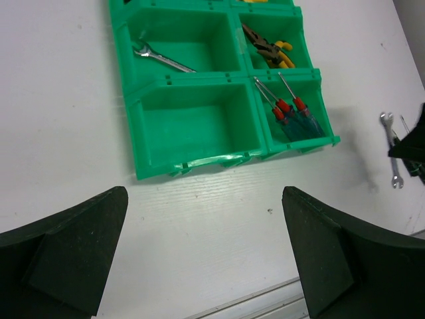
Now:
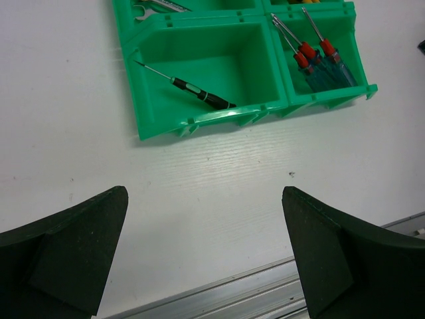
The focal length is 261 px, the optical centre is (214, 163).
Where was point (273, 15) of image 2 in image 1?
[255, 78]
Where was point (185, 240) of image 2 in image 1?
[174, 273]
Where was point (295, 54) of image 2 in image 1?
[273, 109]
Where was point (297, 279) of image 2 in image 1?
[276, 308]
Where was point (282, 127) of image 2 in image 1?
[262, 169]
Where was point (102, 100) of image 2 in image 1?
[103, 142]
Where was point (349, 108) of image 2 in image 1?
[318, 153]
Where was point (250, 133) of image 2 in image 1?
[234, 174]
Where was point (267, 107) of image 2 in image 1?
[249, 154]
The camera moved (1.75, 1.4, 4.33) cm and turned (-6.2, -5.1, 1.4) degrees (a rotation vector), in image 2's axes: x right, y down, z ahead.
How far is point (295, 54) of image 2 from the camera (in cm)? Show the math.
In image 1: (273, 109)
Lens distortion: small
With the camera's turn undone = (273, 109) rotated by (6.2, 5.1, -1.4) degrees = (298, 75)
Disparity in y = 75 − 54 = 21 px
Pixels from centre = 75 − 163 = -88 px
Depth = (focal length × move down − pixels from centre × move ahead) ÷ disparity = (261 × 1.4 − (-88) × 4.33) ÷ 21 = (365.4 − (-381.04)) ÷ 21 = 746.44 ÷ 21 = 35.5 cm
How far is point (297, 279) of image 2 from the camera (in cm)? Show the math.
In image 1: (276, 308)
Lens distortion: small
With the camera's turn undone = (276, 308) rotated by (6.2, 5.1, -1.4) degrees = (300, 274)
Disparity in y = 274 − 279 = -5 px, too small to triangulate
Estimated depth ≈ 37.1 cm
